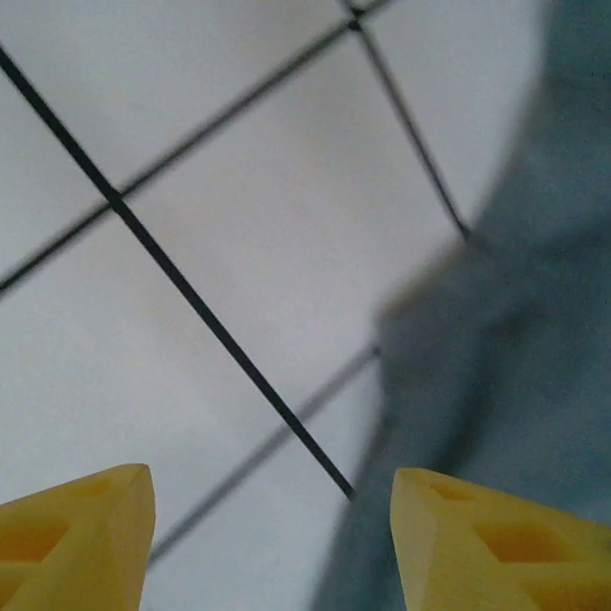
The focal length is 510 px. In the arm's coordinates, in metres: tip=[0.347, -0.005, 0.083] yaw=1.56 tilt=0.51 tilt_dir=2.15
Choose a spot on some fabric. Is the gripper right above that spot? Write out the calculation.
Fabric: at (528, 368)
Spot straight below the gripper: (169, 373)
Offset right in the image ≈ 0.150 m
Offset up in the image ≈ -0.014 m
Image right, in the arm's axes = (cos(yaw), sin(yaw)) = (cos(1.56), sin(1.56)) = (0.011, 1.000)
Image up, in the arm's axes = (-sin(yaw), cos(yaw)) = (-1.000, 0.011)
Move = offset right × image right + offset up × image up = 0.150 × (0.011, 1.000) + (-0.014) × (-1.000, 0.011) = (0.016, 0.150) m
New position = tip + move = (0.347, -0.005) + (0.016, 0.150) = (0.363, 0.145) m
Length of the move = √(0.016² + 0.150²) = 0.151 m
Lined up (within 0.02 m)? 0.151 ≥ 0.02, so no
